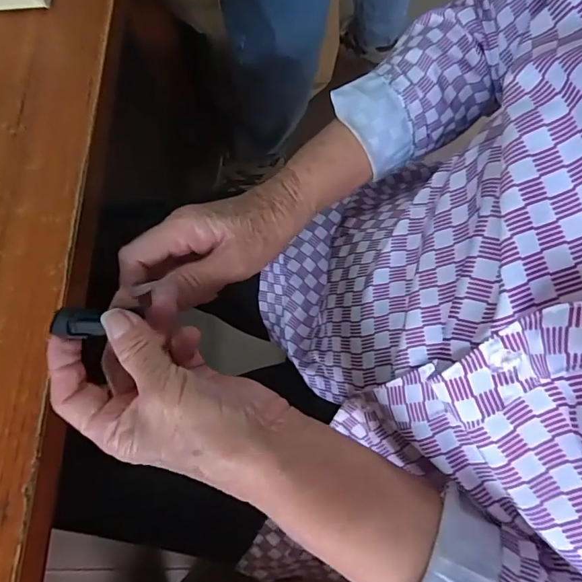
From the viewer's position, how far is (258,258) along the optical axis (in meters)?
0.31

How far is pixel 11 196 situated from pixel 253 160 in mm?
630

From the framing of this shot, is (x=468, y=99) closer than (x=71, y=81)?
Yes

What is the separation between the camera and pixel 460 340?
0.738 ft

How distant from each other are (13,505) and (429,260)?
0.29 m

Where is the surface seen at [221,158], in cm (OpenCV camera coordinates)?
(-14.2, -26.9, 93.0)

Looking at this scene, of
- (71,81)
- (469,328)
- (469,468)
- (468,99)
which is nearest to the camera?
(469,328)

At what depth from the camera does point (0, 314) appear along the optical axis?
0.33 meters

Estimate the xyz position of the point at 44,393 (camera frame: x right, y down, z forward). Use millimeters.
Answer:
(-163, 67, 309)

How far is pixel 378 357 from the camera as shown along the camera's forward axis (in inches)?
11.98

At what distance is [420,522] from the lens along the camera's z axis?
0.780 ft

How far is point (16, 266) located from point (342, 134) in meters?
0.26

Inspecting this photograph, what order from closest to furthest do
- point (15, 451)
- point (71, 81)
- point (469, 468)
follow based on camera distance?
1. point (469, 468)
2. point (15, 451)
3. point (71, 81)

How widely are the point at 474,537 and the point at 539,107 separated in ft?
0.69

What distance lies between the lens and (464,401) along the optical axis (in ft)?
0.72

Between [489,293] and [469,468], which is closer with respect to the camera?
[489,293]

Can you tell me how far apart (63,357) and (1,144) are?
0.23 m

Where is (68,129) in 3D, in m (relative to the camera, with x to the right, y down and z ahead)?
(-0.187, -0.137, 0.384)

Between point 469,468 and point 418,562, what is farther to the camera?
point 469,468

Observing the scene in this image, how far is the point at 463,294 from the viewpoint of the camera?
232mm

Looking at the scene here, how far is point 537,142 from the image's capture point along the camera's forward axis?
0.696 feet

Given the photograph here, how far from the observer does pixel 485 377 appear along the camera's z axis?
21.6 centimetres

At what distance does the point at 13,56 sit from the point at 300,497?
17.49 inches
